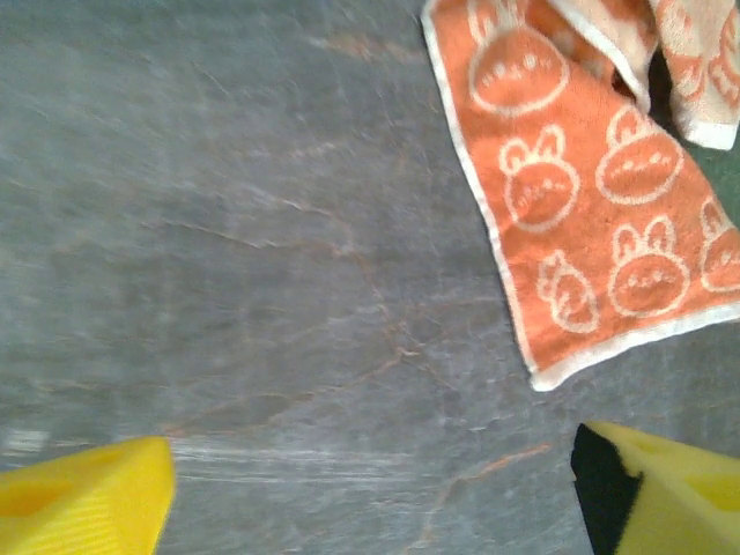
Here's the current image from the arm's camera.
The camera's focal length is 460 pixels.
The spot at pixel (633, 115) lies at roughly 24 centimeters from the camera.
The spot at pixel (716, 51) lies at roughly 25 centimeters from the camera.
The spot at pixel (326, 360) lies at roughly 24 centimeters from the camera.
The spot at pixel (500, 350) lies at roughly 28 centimeters from the camera.
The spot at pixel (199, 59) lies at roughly 20 centimeters from the camera.
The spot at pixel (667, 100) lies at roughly 28 centimeters from the camera.
